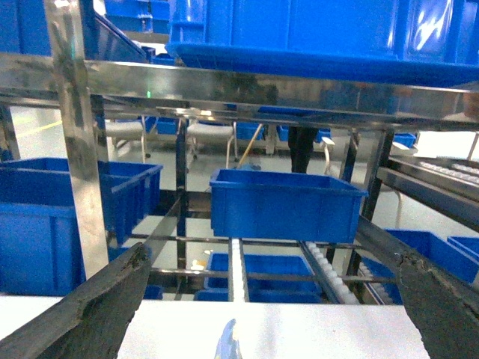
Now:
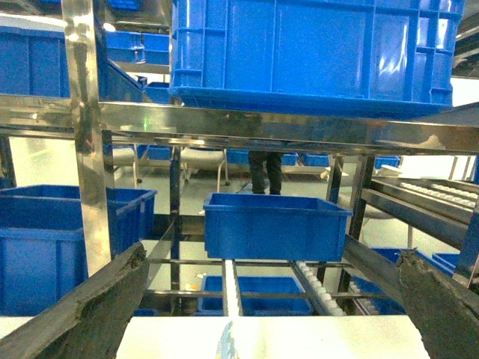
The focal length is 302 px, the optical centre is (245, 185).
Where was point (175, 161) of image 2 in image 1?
[181, 135]
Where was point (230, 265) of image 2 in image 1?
[237, 245]
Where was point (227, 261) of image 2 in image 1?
[233, 240]
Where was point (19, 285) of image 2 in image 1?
[15, 262]
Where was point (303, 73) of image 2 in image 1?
[325, 28]
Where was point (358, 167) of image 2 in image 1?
[374, 144]
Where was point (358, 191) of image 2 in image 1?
[374, 170]
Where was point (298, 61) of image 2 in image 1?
[319, 13]
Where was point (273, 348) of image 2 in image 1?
[280, 337]
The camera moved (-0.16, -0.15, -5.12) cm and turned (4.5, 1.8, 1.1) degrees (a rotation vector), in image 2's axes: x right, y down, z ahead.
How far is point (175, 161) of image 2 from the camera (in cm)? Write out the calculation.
Same point in image 1: (181, 135)
Lens distortion: small
With the camera's turn undone = (181, 135) rotated by (-4.5, -1.8, -1.1) degrees = (171, 160)
Shift in x = 171 - 175 = -4 px, too small to triangulate
Depth by eye: about 110.4 cm
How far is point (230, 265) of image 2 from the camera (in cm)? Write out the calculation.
Same point in image 1: (237, 245)
Lens distortion: small
With the camera's turn undone = (237, 245) rotated by (-4.5, -1.8, -1.1) degrees = (229, 270)
Shift in y = 270 - 265 = 5 px, too small to triangulate
Depth by eye: about 87.5 cm
